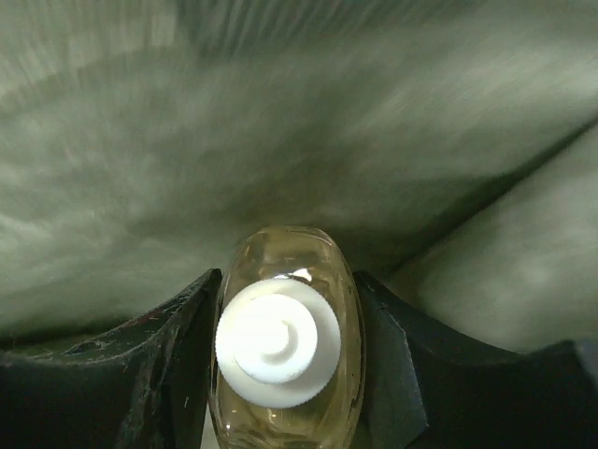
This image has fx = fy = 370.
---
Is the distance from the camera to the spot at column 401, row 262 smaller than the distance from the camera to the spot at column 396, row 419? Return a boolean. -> false
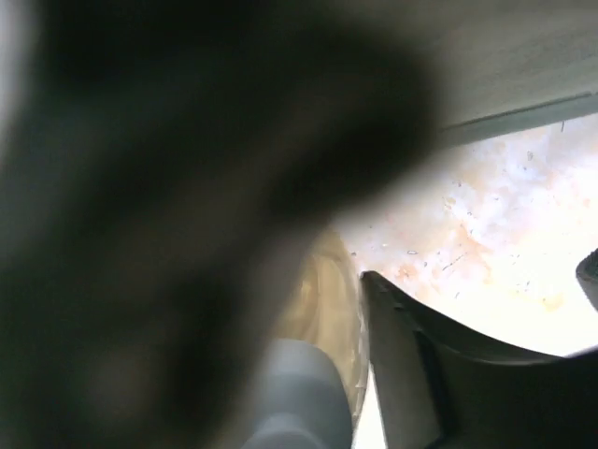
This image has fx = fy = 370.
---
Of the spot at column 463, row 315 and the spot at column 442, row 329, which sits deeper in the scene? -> spot at column 463, row 315
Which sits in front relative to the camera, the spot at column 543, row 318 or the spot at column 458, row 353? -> spot at column 458, row 353
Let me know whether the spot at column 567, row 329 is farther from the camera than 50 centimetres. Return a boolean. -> false
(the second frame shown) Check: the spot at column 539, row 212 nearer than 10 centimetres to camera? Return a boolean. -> false
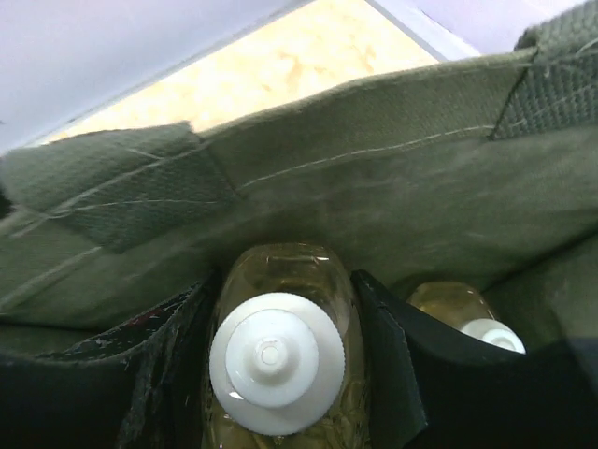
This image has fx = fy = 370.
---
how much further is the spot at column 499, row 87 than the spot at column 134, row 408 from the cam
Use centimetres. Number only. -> 2.1
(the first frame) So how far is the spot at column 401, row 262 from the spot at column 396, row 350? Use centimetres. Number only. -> 8.3
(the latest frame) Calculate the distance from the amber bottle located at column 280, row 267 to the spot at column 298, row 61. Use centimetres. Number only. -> 42.0
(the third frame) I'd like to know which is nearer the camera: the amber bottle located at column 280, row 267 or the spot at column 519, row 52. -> spot at column 519, row 52
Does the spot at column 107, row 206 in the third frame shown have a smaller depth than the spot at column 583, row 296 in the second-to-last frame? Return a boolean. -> true
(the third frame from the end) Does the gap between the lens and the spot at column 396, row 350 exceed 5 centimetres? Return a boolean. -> true
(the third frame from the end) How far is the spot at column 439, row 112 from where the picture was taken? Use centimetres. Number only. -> 8.5
